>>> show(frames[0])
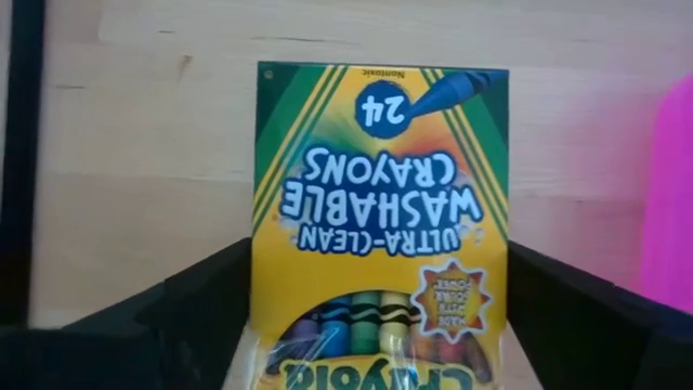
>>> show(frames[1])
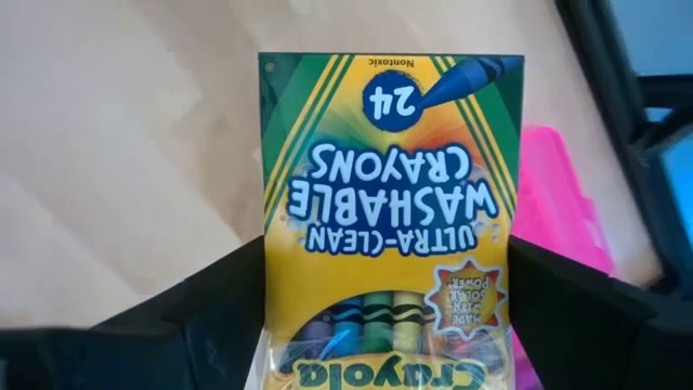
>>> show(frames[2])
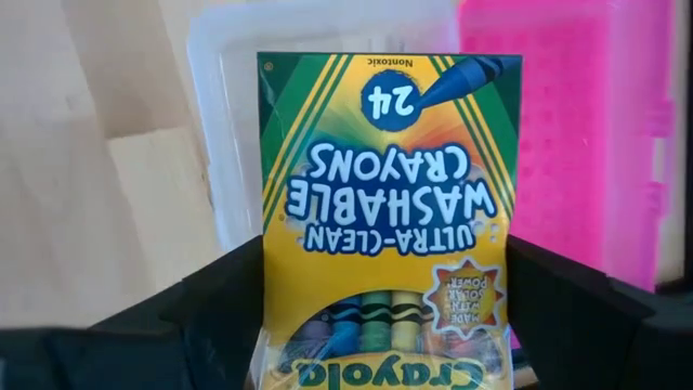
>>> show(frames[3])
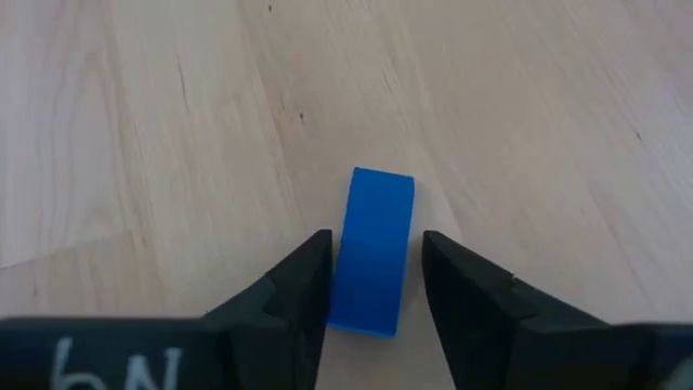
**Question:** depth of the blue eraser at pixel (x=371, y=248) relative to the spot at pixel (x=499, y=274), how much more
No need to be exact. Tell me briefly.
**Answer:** Close to 23 millimeters.

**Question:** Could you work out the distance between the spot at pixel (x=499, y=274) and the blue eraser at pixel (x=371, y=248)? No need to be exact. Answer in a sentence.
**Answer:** I'd say 35 millimeters.

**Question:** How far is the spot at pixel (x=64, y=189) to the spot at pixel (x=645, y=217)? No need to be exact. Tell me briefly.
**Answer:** Close to 187 millimeters.

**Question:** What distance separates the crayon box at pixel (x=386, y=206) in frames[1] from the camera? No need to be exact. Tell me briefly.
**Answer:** About 87 millimeters from the camera.

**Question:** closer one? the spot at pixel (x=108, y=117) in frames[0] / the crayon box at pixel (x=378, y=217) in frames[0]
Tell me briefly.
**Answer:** The crayon box at pixel (x=378, y=217) in frames[0].

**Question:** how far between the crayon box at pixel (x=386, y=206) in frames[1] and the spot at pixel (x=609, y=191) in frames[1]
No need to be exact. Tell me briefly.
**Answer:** Roughly 299 millimeters.

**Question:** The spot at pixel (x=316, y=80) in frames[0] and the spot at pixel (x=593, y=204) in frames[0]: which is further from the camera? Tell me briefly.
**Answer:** The spot at pixel (x=593, y=204) in frames[0], I'd say.

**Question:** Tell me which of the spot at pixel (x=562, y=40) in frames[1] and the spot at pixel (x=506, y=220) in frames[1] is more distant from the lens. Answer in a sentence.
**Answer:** My answer is the spot at pixel (x=562, y=40) in frames[1].

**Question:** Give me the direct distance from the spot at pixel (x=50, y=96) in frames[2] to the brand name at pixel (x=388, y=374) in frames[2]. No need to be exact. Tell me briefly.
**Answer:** Straight line: 216 millimeters.

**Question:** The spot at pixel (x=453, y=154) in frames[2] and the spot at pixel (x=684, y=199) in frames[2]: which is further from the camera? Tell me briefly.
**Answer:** The spot at pixel (x=684, y=199) in frames[2], I'd say.

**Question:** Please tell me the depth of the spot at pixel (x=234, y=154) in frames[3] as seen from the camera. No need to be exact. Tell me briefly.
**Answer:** Close to 115 millimeters.

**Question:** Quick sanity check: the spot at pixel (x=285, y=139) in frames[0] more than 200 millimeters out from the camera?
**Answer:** No.

